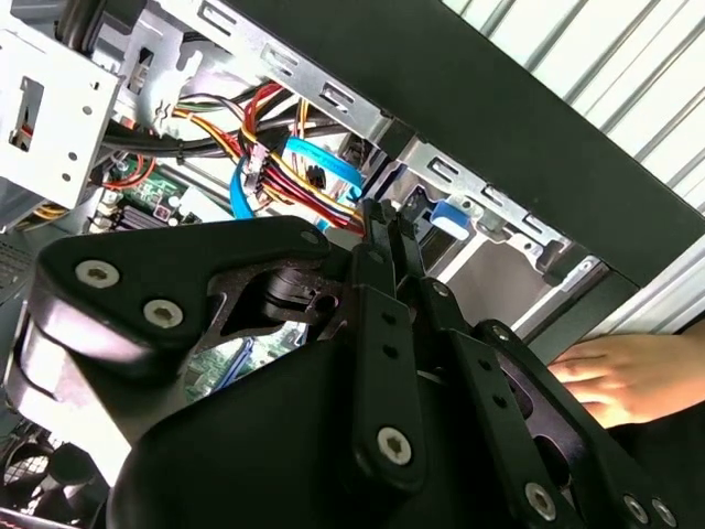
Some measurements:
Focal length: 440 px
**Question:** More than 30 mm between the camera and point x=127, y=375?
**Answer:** yes

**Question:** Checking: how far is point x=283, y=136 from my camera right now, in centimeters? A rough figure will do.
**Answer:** 26 cm

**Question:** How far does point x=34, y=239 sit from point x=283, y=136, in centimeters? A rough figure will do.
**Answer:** 23 cm

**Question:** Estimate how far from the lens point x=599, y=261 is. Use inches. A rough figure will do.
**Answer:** 7 in

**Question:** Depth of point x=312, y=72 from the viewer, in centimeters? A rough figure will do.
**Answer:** 15 cm

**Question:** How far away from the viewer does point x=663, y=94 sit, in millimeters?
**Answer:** 314 mm

